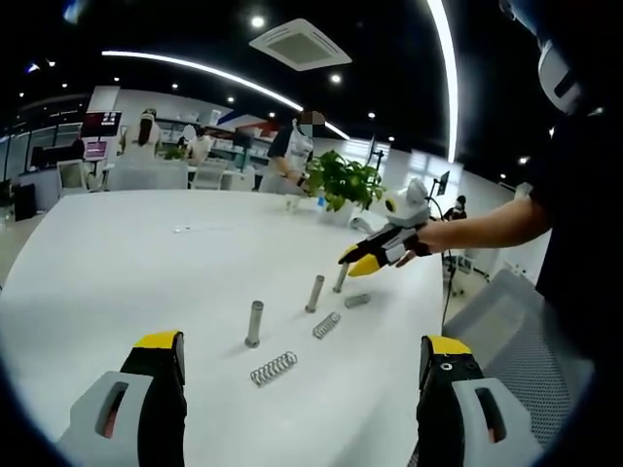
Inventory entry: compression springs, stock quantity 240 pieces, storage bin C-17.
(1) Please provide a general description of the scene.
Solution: The photo shows a bright white table in an office-like room with a dark ceiling and curved strip lights. Metal pins and coil springs are set out on the table, and a person on the right holds a gripper device near them. A leafy green plant and several other people are visible further back.
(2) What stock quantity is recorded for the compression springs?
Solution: The recorded stock quantity is 240 pieces.
(3) How far away does the potted plant @ (341, 181) sit from the point where this was shot in meters? Answer in JSON.
Solution: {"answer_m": 0.87}
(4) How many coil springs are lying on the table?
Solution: There are three coil springs on the table.
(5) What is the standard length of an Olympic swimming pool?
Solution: 50 metres
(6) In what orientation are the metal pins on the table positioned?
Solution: Upright
